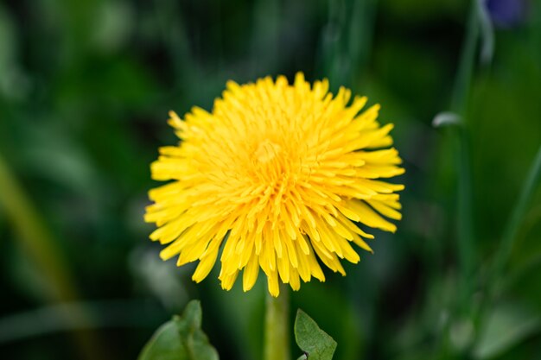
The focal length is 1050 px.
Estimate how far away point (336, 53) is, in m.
0.199
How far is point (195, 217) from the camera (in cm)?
15.4
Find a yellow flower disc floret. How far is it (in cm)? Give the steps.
Position in the image: (275, 182)
Opposite edges: (145, 217), (396, 151)
Size in pixels = sqrt((396 - 145)^2 + (217 - 151)^2) = 260 px
Real size: about 3.9 cm
Depth = focal length * real size / size in pixels = 1050 * 3.9 / 260 = 15.8 cm
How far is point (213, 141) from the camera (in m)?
0.164
